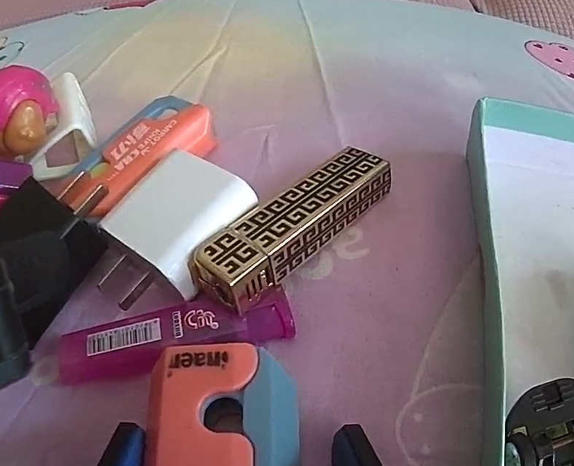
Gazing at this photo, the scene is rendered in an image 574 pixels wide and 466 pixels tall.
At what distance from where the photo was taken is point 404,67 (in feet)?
0.746

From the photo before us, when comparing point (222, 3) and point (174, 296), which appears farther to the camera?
point (222, 3)

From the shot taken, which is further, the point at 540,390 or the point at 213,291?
the point at 213,291

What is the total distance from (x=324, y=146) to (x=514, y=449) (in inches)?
5.48

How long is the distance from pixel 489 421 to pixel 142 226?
0.399 ft

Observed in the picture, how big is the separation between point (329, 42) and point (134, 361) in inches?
8.10

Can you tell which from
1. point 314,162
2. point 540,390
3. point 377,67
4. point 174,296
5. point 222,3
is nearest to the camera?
point 540,390

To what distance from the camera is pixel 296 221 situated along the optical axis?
0.142 metres

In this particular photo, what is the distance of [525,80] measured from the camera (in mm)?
224

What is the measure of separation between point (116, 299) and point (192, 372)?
0.050 metres

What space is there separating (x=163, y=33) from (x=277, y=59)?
91 millimetres

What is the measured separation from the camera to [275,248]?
0.134m

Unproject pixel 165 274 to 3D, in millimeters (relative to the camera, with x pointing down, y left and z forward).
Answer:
(12, 37, 133)

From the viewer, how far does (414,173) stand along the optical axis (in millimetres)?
178

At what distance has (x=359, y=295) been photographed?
0.476ft

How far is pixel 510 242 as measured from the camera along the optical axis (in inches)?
5.98

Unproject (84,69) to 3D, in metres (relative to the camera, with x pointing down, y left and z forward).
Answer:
(-0.110, 0.124, 0.253)

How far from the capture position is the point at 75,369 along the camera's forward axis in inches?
5.07

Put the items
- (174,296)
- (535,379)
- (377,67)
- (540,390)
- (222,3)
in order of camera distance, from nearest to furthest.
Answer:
(540,390)
(535,379)
(174,296)
(377,67)
(222,3)

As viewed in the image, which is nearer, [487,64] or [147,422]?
[147,422]

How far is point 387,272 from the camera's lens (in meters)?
0.150

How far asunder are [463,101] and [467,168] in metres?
0.050

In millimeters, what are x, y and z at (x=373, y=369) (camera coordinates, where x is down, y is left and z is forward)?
(40, -27, 129)
